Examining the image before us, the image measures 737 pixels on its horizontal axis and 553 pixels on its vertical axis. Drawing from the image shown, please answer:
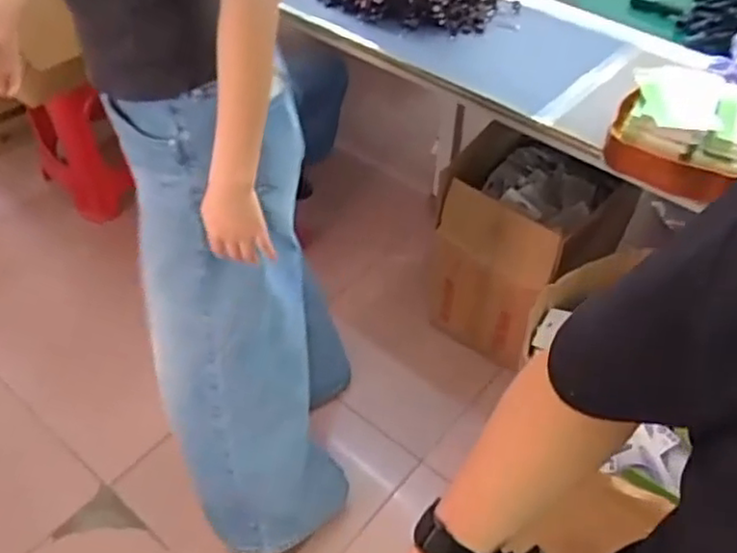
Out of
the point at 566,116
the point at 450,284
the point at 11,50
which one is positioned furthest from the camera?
the point at 450,284

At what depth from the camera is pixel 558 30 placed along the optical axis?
1422 mm

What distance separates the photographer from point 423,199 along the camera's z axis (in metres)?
2.015

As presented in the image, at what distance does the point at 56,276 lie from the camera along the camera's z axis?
225.8 cm

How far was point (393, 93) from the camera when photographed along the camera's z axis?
205.3 centimetres

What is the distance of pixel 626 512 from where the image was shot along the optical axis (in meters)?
0.955

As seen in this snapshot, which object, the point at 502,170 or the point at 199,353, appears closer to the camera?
the point at 199,353

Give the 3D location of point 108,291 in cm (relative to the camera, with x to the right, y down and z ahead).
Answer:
(-89.7, 5.2, 233.7)

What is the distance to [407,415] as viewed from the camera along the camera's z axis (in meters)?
1.642

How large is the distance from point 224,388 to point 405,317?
2.695 feet

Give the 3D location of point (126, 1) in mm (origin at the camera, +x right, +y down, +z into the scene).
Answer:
(-265, -302, 742)

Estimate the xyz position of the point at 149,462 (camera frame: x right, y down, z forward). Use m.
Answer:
(-0.477, 0.408, 1.477)

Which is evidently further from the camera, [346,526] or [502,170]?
[502,170]

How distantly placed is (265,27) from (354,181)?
120.4cm

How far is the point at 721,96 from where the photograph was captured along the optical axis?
3.780 ft

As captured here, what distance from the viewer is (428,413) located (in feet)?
5.438

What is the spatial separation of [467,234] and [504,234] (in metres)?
0.089

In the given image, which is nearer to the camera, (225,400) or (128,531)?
(225,400)

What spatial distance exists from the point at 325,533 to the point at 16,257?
142.3 centimetres

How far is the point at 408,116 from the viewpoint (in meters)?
2.155

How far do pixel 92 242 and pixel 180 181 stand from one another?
1610 mm

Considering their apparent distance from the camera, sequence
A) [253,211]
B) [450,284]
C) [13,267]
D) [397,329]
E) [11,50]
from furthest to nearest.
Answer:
[13,267], [397,329], [450,284], [11,50], [253,211]

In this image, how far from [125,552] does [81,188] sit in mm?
1122
